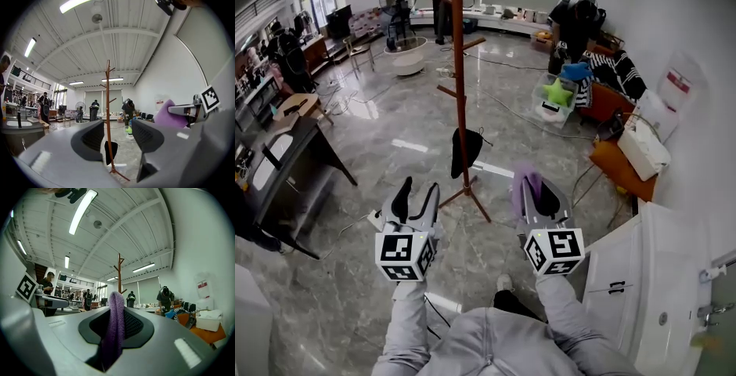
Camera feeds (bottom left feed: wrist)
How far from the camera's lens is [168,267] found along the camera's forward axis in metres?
2.909

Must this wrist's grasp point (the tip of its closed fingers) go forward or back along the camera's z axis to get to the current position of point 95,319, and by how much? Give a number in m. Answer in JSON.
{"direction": "back", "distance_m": 0.049}

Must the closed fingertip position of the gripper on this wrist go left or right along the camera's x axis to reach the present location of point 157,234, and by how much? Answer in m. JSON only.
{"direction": "right", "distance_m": 1.286}

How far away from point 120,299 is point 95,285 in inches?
213.21

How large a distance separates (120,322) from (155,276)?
4.434 m

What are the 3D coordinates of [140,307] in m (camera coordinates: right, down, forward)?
(1.666, 2.006, 3.640)

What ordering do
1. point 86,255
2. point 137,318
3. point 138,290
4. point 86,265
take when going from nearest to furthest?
point 137,318, point 86,255, point 86,265, point 138,290

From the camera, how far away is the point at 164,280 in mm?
3017

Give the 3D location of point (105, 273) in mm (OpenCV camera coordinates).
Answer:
(-884, -500, 3912)

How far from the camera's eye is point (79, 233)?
4.047ft

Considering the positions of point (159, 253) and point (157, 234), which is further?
point (159, 253)

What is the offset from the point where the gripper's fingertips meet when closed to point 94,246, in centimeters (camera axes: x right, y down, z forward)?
(-77.2, -119.3, 157.2)

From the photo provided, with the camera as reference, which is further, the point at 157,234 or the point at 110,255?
the point at 110,255

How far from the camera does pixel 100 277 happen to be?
4641mm

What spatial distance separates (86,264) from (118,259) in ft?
9.144

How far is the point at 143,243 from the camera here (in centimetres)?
168.0

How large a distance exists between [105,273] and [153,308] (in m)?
4.114

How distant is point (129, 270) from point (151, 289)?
2056 mm

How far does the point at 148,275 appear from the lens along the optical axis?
12.524 feet

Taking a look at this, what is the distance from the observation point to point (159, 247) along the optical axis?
5.619ft

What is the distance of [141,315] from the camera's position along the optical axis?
0.064 m

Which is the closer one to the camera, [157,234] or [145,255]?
[157,234]

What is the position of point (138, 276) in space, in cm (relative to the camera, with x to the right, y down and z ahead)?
(172.8, -29.6, 431.5)

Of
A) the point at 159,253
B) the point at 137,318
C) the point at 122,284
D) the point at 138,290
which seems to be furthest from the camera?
the point at 122,284

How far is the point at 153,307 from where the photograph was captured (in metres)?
3.048

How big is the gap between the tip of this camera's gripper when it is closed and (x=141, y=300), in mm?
4467

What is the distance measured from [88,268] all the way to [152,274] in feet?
14.456
